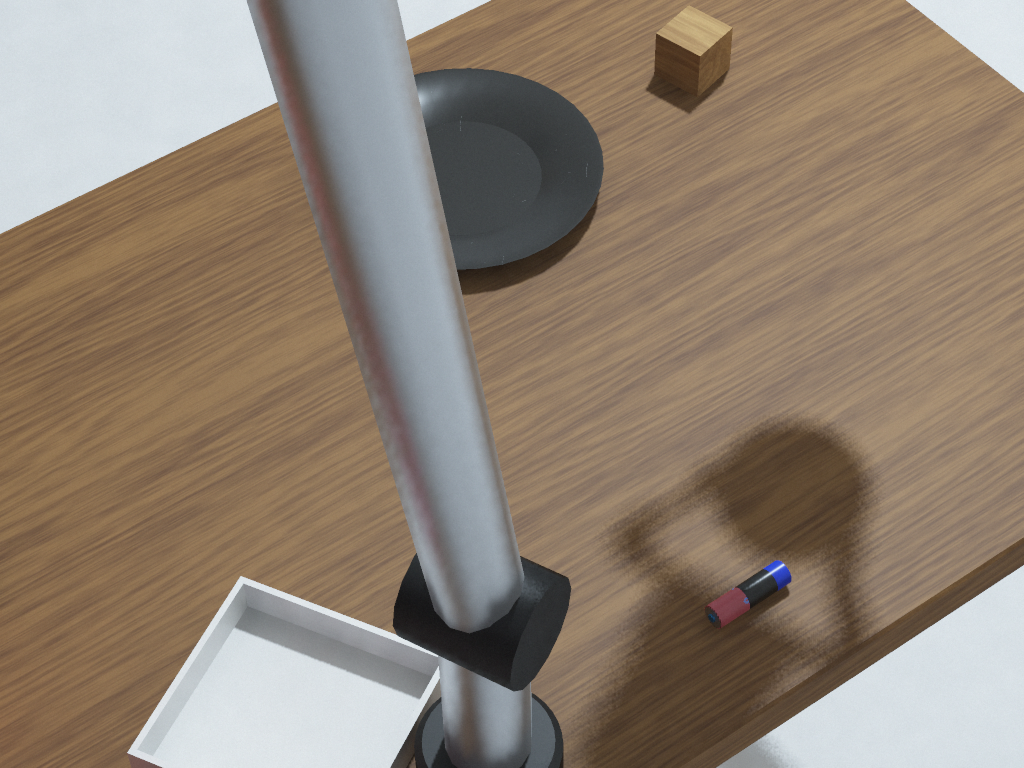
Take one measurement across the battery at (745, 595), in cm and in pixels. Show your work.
True size ~ 5.2 cm
Edge pixels: (709, 619), (787, 568)
Size in pixels = sqrt((787 - 709)**2 + (619 - 568)**2) = 93 px
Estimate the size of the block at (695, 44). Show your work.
True size ~ 5.1 cm
Edge pixels: (675, 85), (710, 16)
Size in pixels = sqrt((710 - 675)**2 + (85 - 16)**2) = 77 px
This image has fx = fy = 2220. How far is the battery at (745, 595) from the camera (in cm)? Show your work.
Distance = focal length * true size / size in pixels = 2220 * 5.2 / 93 = 124.1 cm
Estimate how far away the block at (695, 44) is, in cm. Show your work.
Distance = focal length * true size / size in pixels = 2220 * 5.1 / 77 = 147.0 cm
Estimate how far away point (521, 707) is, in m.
1.06
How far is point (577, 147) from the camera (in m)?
1.42
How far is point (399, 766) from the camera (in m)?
1.13
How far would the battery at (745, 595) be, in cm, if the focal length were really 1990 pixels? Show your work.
Distance = focal length * true size / size in pixels = 1990 * 5.2 / 93 = 111.3 cm
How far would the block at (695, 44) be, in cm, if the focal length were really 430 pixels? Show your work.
Distance = focal length * true size / size in pixels = 430 * 5.1 / 77 = 28.5 cm
